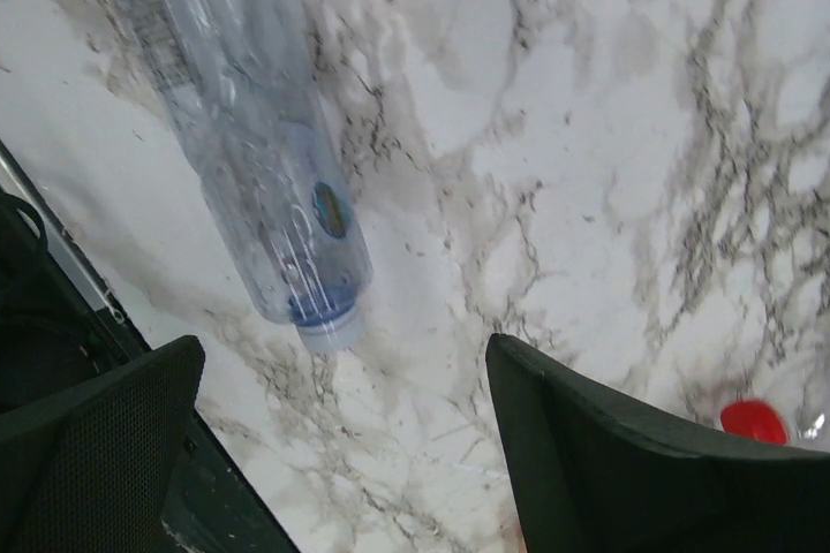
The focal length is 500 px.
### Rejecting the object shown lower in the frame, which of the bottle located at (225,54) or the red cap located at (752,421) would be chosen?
the bottle

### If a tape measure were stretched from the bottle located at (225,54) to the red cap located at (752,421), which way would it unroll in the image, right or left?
right

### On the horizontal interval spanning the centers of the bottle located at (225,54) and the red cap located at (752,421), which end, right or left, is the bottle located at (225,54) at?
left

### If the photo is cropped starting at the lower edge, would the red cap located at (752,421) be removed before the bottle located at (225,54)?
yes

